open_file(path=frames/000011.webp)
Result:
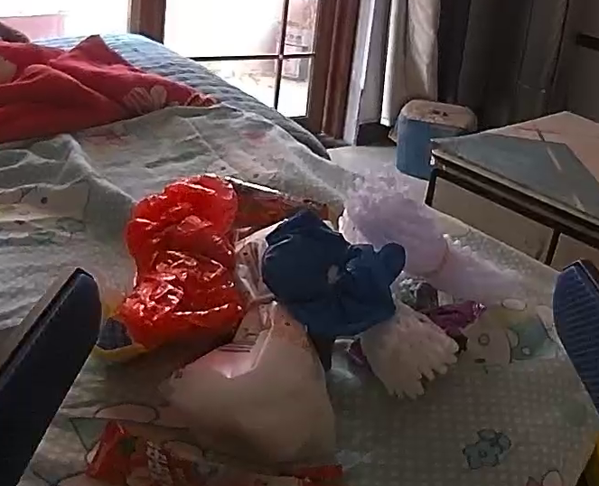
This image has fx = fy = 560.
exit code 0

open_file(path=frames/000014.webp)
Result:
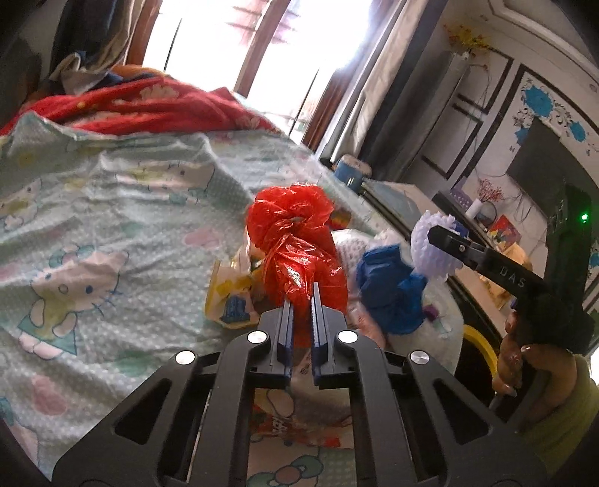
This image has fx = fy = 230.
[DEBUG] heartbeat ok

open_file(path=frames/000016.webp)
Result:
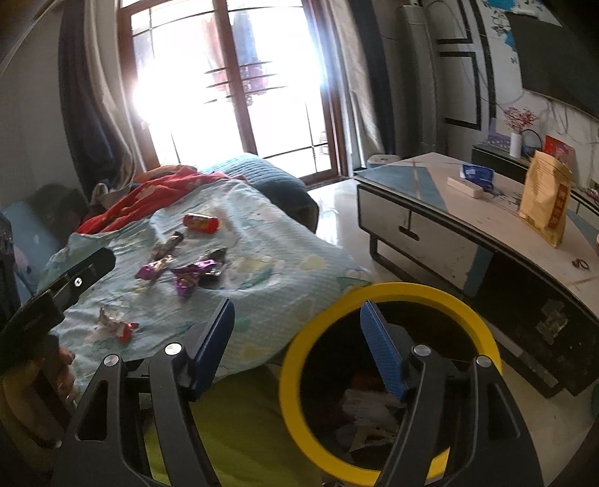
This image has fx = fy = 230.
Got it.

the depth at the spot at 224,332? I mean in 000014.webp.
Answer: Looks like 6.4 in.
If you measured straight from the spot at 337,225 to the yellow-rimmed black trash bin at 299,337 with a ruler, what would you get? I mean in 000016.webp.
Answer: They're about 50.8 in apart.
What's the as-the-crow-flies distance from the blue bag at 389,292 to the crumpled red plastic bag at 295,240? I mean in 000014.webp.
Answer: It comes to 3.1 in.
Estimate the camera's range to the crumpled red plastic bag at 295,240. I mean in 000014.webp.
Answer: About 6.1 in from the camera.
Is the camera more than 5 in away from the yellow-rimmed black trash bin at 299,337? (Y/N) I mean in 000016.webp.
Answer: Y
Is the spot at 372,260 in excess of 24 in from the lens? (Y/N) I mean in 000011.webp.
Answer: N
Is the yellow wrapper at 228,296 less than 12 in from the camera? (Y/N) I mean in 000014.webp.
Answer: Y
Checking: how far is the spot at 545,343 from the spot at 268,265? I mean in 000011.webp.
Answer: About 8.1 in apart.
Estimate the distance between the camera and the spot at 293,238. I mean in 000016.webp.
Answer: Depth: 14.1 in.
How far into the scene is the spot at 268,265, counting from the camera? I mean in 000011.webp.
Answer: I'd say 10.9 in.
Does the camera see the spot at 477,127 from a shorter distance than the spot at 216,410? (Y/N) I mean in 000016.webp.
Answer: N
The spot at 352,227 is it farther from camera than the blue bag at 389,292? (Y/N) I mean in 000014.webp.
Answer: Y
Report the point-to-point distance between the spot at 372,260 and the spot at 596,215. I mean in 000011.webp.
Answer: Looks like 30.0 in.
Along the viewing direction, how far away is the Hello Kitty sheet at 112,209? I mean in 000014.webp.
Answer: The Hello Kitty sheet at 112,209 sits about 7.4 in away.
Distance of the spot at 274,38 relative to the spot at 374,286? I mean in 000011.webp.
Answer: Roughly 78.7 in.
